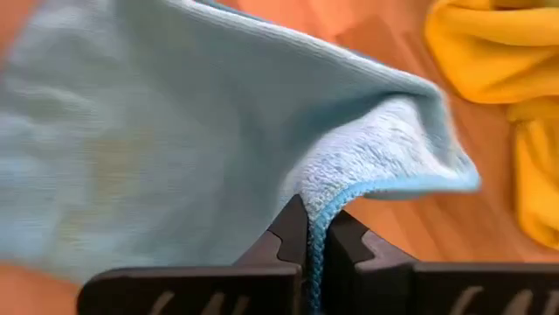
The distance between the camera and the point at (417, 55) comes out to 0.196 m.
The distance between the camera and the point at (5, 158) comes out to 0.177 m.
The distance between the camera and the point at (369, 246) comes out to 0.066 m.
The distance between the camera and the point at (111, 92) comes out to 0.181 m.
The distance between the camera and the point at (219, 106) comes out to 0.179 m.
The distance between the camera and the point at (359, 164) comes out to 0.096 m.
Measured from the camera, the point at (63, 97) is 0.180 m away.
